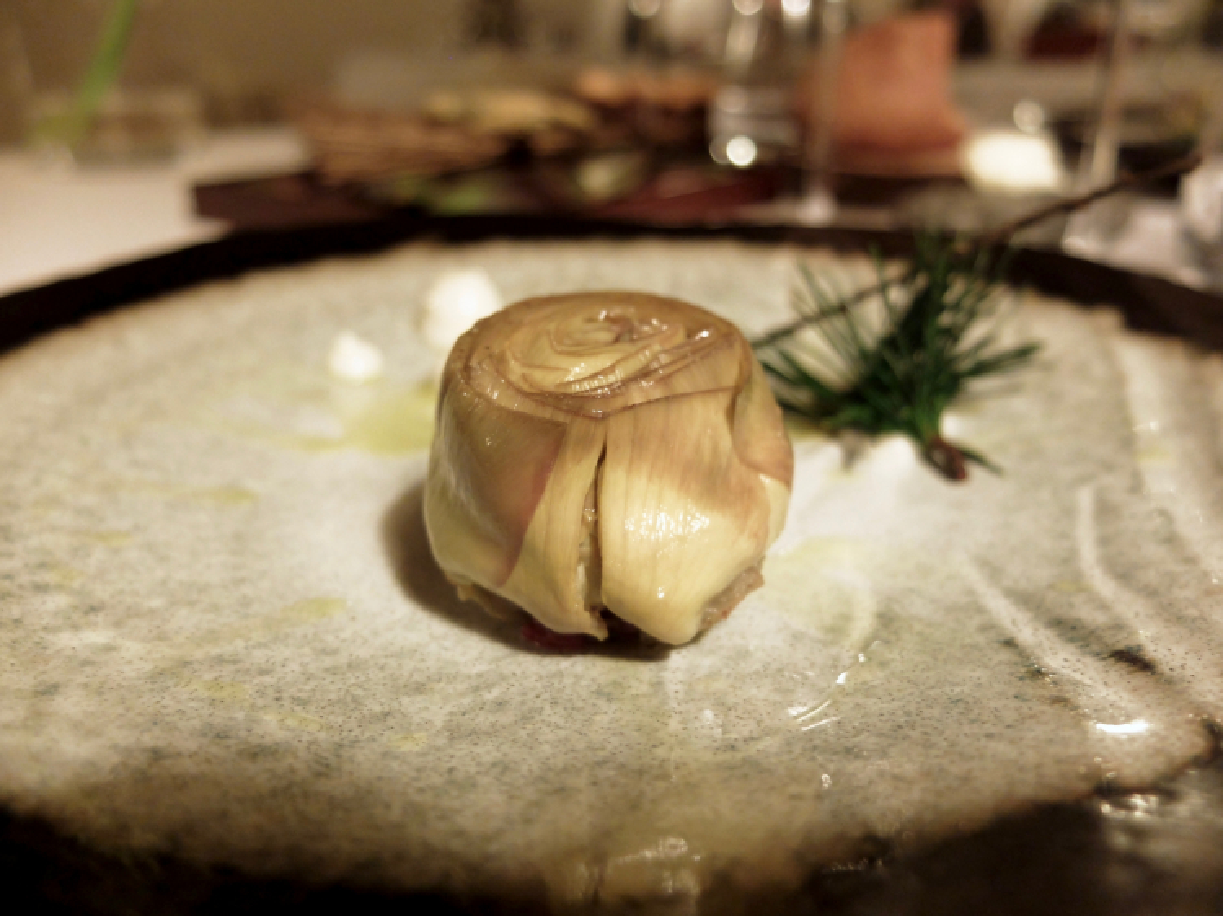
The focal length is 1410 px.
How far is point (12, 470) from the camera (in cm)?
21.7
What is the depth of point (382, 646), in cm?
19.5
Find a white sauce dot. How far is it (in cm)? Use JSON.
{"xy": [457, 307], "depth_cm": 26.7}
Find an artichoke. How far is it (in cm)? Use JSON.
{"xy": [607, 465], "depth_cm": 18.9}
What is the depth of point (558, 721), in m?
0.181
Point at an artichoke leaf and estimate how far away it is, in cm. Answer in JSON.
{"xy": [677, 514], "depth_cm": 18.9}
